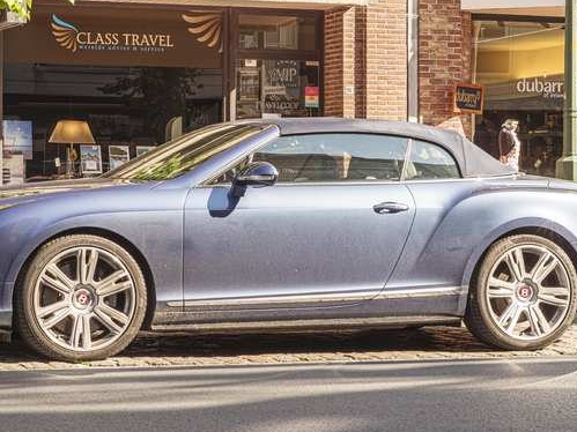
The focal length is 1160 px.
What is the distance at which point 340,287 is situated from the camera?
718cm

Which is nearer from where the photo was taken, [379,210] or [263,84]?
[379,210]

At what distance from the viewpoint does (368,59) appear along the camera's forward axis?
50.7ft

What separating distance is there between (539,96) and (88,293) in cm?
1110

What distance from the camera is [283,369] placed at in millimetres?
6724

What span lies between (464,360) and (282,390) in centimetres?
162

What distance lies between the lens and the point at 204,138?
307 inches

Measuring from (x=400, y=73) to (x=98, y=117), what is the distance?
4.09 m

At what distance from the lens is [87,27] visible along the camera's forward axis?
1453 cm

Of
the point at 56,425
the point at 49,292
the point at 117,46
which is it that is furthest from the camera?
the point at 117,46

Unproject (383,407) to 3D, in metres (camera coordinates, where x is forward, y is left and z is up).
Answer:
(5.59, -0.45, -0.91)

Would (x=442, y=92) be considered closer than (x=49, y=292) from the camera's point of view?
No

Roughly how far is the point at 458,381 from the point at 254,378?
43.5 inches

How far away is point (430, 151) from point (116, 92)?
302 inches

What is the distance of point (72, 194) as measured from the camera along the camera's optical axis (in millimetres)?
6760

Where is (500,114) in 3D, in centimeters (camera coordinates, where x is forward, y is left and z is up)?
(1642, -297, 142)

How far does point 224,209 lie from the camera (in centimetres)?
695

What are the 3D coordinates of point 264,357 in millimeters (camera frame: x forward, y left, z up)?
(7225, 151, -878)

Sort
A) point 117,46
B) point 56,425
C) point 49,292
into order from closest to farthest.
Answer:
1. point 56,425
2. point 49,292
3. point 117,46

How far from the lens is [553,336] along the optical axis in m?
7.65

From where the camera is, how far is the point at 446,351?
759cm

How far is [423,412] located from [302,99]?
10.6 metres

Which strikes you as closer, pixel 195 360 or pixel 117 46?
pixel 195 360
